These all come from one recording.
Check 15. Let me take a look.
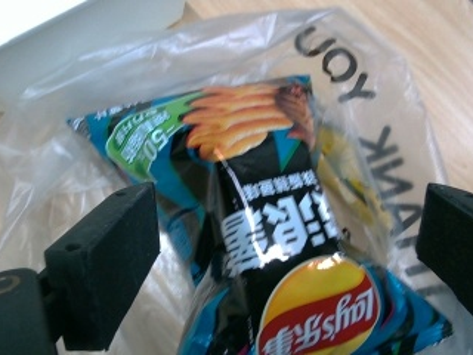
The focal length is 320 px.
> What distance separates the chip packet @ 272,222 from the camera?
~0.131 m
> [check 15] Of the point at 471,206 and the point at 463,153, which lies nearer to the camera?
The point at 471,206
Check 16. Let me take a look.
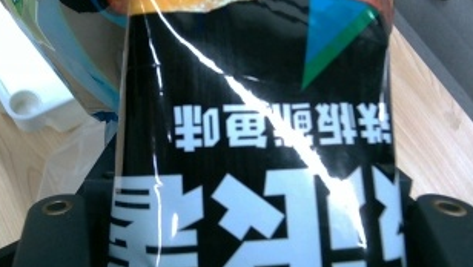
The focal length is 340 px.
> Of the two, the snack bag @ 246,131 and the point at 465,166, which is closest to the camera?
The snack bag @ 246,131
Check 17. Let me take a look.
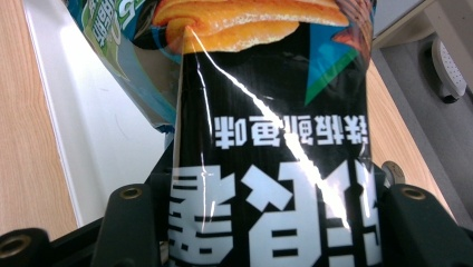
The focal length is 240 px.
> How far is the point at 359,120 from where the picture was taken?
~0.063 m
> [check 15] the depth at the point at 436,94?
~0.308 m
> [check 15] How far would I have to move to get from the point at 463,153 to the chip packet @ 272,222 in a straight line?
~0.268 m
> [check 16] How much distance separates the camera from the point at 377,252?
~0.065 m
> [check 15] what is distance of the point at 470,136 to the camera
~0.303 m
